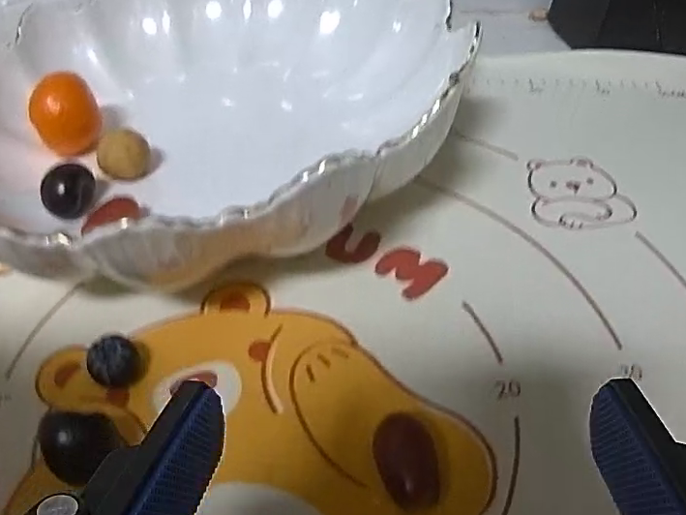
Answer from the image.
Q: Please work out how wide the red date is. Tell me briefly.
A: Probably around 1.9 cm.
Q: What depth does the camera see the red date at? Tell me briefly.
A: Depth: 17.3 cm.
